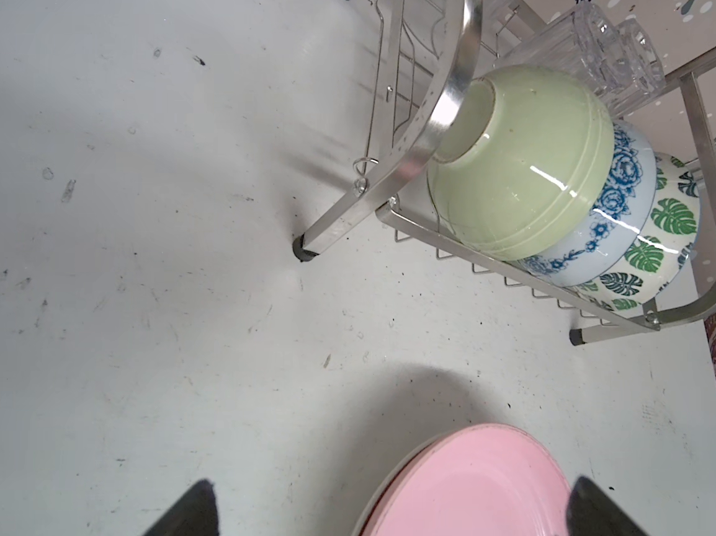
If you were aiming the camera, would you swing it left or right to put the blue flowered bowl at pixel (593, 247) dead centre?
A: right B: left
A: right
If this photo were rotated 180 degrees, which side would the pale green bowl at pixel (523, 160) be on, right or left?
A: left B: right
A: left
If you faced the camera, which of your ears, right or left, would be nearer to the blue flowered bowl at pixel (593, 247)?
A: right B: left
B: left
